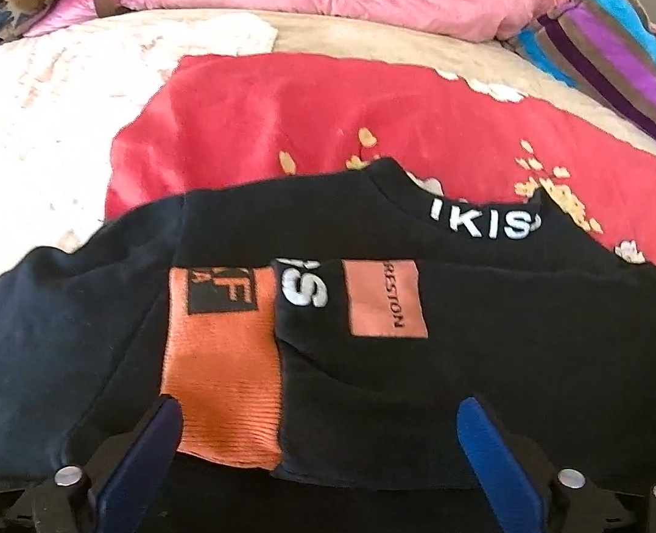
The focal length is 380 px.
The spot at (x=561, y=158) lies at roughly 13 inches from the camera.
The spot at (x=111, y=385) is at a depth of 5 inches.
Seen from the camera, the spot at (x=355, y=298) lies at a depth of 7 inches.
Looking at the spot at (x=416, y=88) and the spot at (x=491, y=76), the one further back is the spot at (x=491, y=76).
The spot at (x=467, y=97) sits 15 inches from the camera.
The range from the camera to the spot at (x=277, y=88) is 12 inches.
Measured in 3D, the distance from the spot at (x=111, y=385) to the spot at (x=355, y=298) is 5 inches.
